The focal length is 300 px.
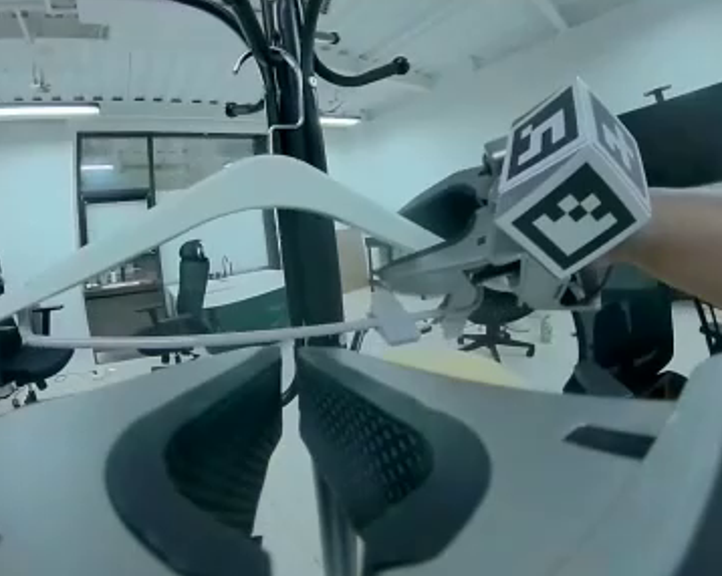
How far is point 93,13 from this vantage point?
101.7 cm

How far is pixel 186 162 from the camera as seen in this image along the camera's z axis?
14.439 ft

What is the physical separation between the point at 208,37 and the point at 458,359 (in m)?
3.02

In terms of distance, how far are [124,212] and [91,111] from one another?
1.94m

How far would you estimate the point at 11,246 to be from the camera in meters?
2.60

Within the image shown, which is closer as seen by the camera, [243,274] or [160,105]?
[160,105]

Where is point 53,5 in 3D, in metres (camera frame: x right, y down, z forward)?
(-2.053, -1.783, 0.765)

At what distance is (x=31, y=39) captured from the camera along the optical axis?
3.288 ft

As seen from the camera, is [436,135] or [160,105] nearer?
[160,105]

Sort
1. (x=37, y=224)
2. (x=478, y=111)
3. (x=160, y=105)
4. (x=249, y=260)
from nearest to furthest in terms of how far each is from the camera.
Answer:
(x=37, y=224)
(x=160, y=105)
(x=478, y=111)
(x=249, y=260)

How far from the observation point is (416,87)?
4.42 metres

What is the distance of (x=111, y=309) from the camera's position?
9.938ft

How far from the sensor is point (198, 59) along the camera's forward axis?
2619 mm

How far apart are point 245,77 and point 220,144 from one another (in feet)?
5.66

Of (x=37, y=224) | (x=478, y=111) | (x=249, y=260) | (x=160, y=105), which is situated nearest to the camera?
(x=37, y=224)

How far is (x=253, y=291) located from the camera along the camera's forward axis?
3.85m

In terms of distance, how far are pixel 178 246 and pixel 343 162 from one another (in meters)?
3.78

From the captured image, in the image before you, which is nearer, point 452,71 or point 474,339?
point 474,339

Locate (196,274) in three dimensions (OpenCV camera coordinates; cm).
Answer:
(-159.9, -5.8, 277.1)

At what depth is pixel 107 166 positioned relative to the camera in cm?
351.2

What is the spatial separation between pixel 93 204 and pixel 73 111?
5.913 feet

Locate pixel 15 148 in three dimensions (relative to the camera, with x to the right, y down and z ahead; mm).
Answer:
(-4973, -1621, 2322)

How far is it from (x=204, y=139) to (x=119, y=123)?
1561mm
